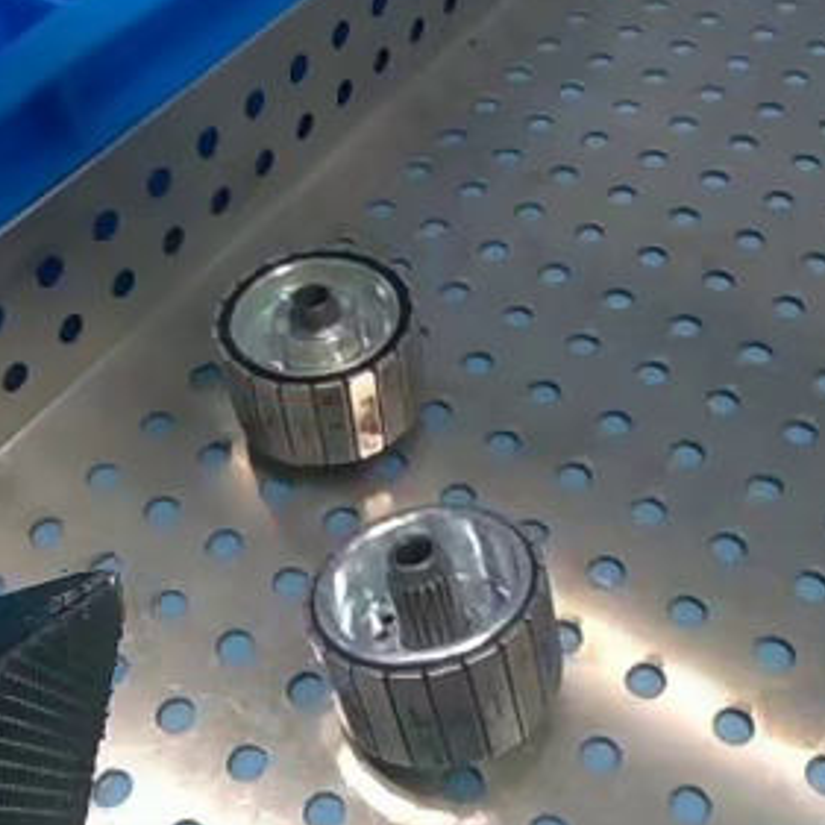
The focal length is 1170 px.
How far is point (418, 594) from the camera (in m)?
0.193
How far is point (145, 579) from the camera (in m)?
0.240
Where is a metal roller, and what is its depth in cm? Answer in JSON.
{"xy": [433, 609], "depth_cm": 19.3}
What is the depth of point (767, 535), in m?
0.235
